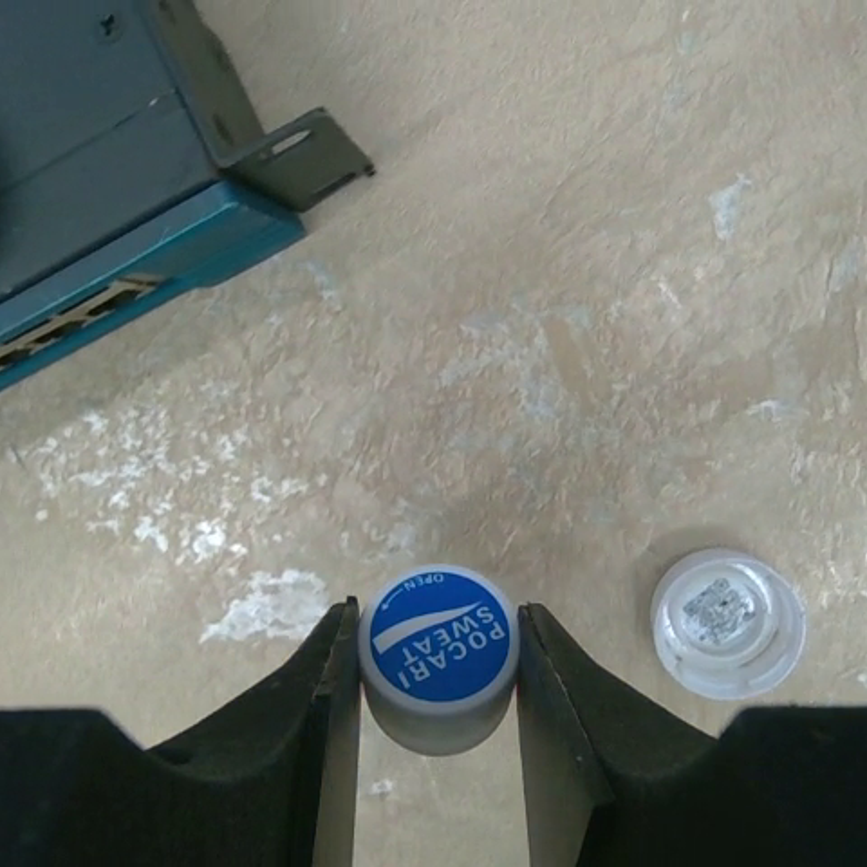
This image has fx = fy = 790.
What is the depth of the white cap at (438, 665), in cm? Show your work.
Physical size: about 2.9 cm
Opposite edges: (438, 566), (438, 754)
Apparent size = 754 - 566 = 188 px
Depth = focal length * physical size / apparent size = 790 * 2.9 / 188 = 12.2 cm
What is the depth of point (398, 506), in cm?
17.6
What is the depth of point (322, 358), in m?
0.17
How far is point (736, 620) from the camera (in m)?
0.17
